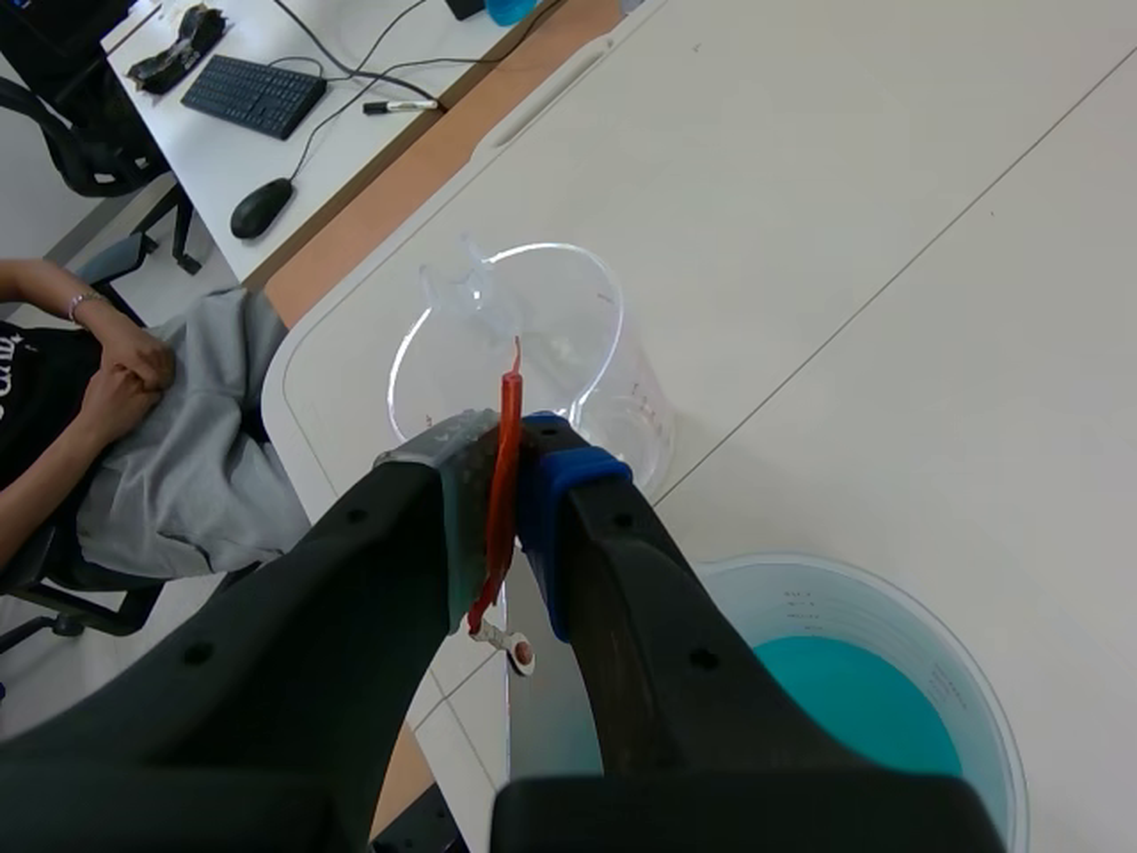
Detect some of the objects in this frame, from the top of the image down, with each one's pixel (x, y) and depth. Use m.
1. black keyboard: [256, 96], 1.124 m
2. black office chair: [114, 157], 2.214 m
3. black computer mouse: [262, 207], 0.938 m
4. clear plastic measuring jug: [608, 361], 0.229 m
5. black office chair: [50, 567], 0.935 m
6. clear container with blue liquid: [860, 656], 0.207 m

